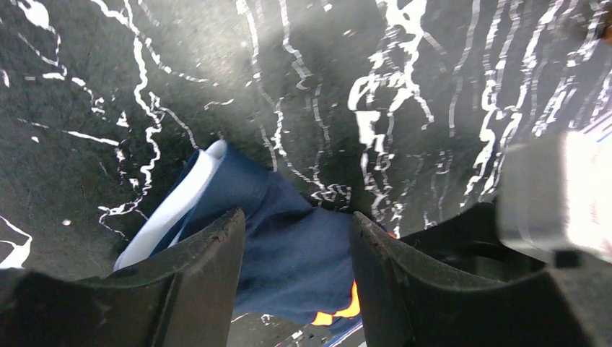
Operator: For the log: distance between point 454,220 and point 335,295?
1) 10 centimetres 2) 7 centimetres
Robot: 1
Operator: Please tell me whether point 19,31 or point 335,295 is farther from the camera.
1) point 19,31 2) point 335,295
Robot: 2
Operator: What's the range from the camera to point 230,268?
1) 12 centimetres 2) 6 centimetres
Robot: 1
Operator: What's the distance from my viewpoint to point 401,151?
1) 14 centimetres 2) 24 centimetres
Robot: 2
